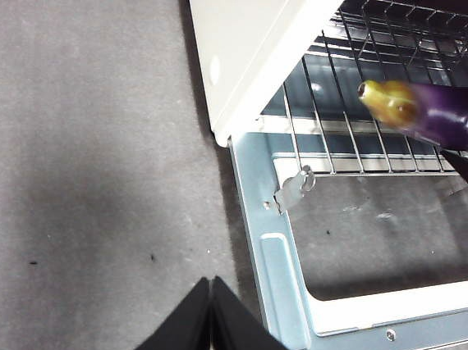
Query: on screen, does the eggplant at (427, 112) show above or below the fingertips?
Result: Above
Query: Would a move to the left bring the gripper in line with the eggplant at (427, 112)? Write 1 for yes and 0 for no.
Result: 0
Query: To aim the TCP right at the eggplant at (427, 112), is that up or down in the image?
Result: Up
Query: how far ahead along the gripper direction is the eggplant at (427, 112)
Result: Approx. 16.4 cm
